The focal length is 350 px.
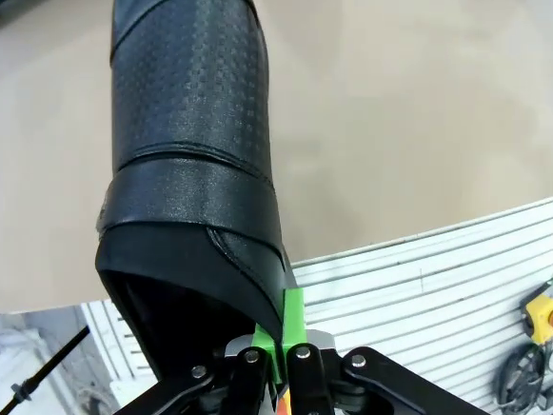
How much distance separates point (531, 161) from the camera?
0.33m

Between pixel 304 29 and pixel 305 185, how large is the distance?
0.496 feet

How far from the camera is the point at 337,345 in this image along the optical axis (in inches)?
20.15

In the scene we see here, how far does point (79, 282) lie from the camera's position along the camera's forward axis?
0.33m

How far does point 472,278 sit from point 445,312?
0.07m

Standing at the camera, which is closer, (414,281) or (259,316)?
(259,316)

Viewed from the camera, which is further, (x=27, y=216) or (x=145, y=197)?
(x=27, y=216)

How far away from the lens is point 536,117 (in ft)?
1.05

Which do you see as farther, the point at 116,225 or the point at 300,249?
the point at 300,249

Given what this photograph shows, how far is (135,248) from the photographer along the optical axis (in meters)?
0.10

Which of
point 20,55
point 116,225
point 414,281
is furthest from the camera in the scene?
point 414,281

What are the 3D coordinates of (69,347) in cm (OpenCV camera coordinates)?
(-48.8, 32.7, 66.6)

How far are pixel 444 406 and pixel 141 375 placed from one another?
0.55 m

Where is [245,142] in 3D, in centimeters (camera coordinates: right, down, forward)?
(-1.1, -2.3, 12.0)

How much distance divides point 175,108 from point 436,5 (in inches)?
13.19

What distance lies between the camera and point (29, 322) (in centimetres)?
116.6

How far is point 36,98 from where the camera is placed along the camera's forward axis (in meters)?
0.30

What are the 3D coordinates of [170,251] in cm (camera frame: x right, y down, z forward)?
(-3.2, 1.3, 10.1)

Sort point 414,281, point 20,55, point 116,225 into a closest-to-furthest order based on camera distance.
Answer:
1. point 116,225
2. point 20,55
3. point 414,281

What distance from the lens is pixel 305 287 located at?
18.97 inches

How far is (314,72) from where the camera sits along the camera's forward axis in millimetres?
309

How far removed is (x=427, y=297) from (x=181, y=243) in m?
0.49

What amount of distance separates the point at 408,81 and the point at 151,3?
0.881ft
